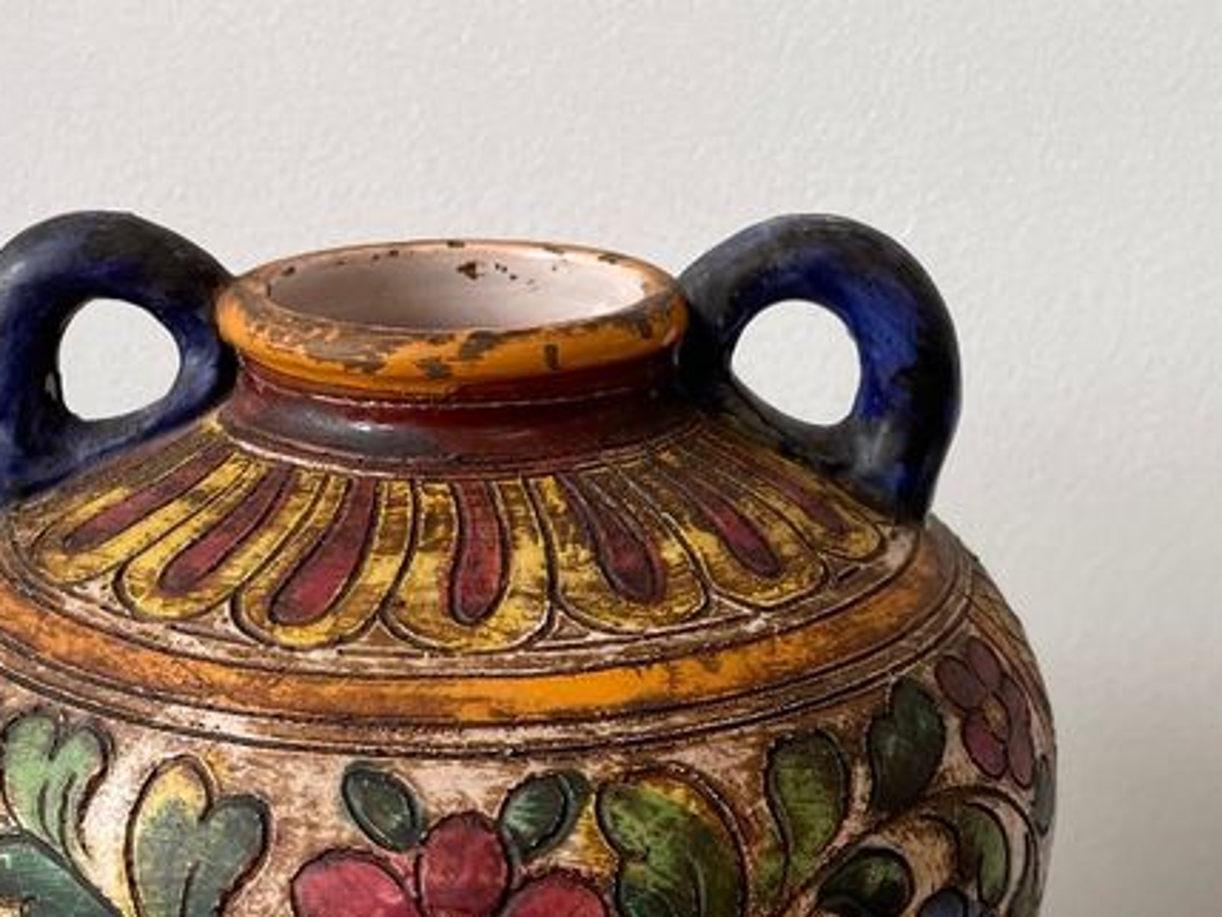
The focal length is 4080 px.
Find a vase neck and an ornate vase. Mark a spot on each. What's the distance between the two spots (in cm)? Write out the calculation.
Vase neck: pixel (457, 328), depth: about 70.8 cm
Ornate vase: pixel (457, 830), depth: about 62.4 cm
Gap across the image: about 8.9 cm
Depth gap = 70.8 - 62.4 = 8.4 cm
Straight-line distance = sqrt(gap across the image^2 + depth gap^2) = sqrt(8.9^2 + 8.4^2) = 12.2 cm
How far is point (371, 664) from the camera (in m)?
0.634
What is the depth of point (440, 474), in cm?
66.2
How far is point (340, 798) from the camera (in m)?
0.627
